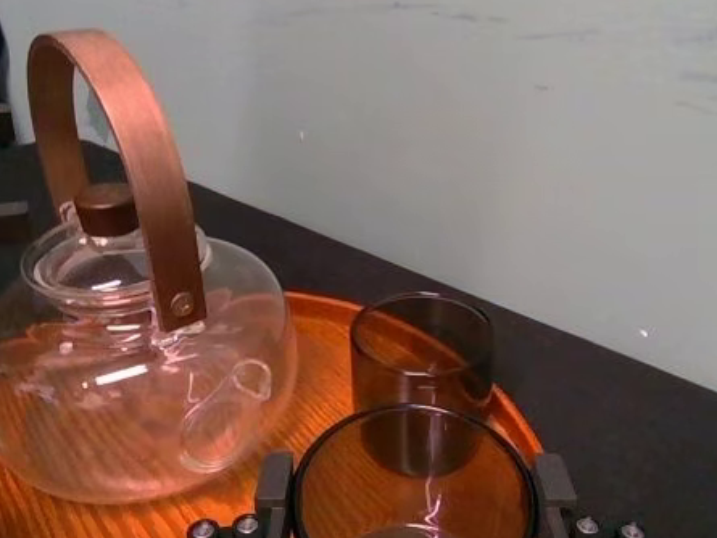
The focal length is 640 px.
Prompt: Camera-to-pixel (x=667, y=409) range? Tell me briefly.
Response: Pixel (x=667, y=409) is at a depth of 33.1cm.

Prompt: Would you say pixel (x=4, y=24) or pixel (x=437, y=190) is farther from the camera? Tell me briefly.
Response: Of pixel (x=4, y=24) and pixel (x=437, y=190), the more remote from the camera is pixel (x=4, y=24).

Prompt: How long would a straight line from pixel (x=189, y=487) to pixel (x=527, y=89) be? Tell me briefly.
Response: The distance of pixel (x=189, y=487) from pixel (x=527, y=89) is about 28.4cm.

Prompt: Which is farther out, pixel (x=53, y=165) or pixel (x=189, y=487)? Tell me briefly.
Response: Between pixel (x=53, y=165) and pixel (x=189, y=487), the more distant from the lens is pixel (x=53, y=165).

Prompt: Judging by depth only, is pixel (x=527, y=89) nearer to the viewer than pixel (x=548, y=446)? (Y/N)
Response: N.

